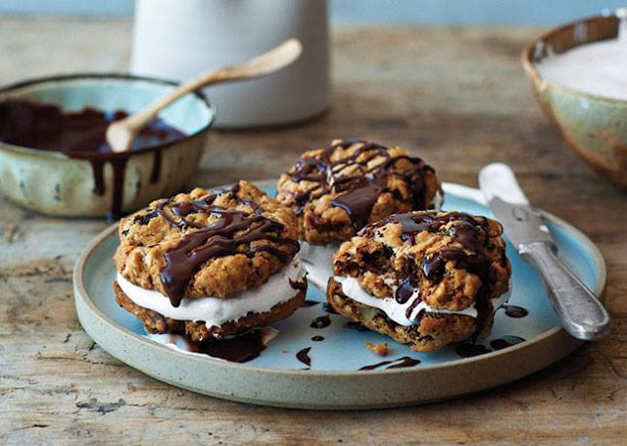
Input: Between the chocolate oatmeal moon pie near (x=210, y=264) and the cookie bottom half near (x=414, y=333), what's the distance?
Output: Approximately 84 millimetres.
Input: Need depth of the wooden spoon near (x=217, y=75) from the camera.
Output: Depth: 811 millimetres.
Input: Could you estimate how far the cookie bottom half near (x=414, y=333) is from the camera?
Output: Roughly 589 millimetres.
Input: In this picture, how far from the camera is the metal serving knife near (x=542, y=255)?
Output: It's about 643 millimetres away.
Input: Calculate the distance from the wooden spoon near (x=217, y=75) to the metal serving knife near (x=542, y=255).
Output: Just about 243 millimetres.
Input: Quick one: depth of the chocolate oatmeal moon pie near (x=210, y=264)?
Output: 586 millimetres or so.
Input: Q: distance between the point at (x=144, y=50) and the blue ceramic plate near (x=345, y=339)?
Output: Estimated: 325 millimetres.
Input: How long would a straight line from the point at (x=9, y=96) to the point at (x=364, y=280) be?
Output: ~302 millimetres
